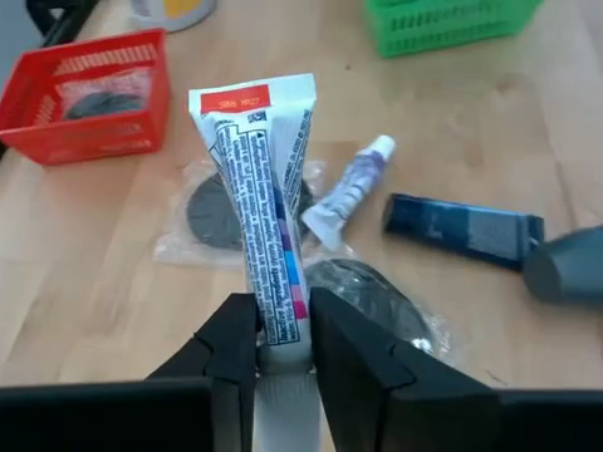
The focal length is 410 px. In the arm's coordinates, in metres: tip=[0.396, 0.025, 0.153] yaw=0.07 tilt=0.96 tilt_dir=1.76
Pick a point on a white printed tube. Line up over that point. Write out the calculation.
White printed tube: pixel (261, 202)
Where the gripper would land: (283, 300)
Offset right in the image ≈ -0.002 m
Offset up in the image ≈ 0.013 m
Image right, in the arm's axes = (cos(yaw), sin(yaw)) = (cos(0.07), sin(0.07)) = (0.998, 0.070)
Image up, in the arm's axes = (-sin(yaw), cos(yaw)) = (-0.070, 0.998)
Move = offset right · image right + offset up · image up = -0.002 · (0.998, 0.070) + 0.013 · (-0.070, 0.998) = (-0.003, 0.013) m
Goal = tip + move = (0.396, 0.025) + (-0.003, 0.013) = (0.393, 0.038) m
Distance to move = √((-0.003)² + 0.013²) = 0.013 m
Lined up before the move (within 0.02 m)? 0.013 < 0.02, so yes
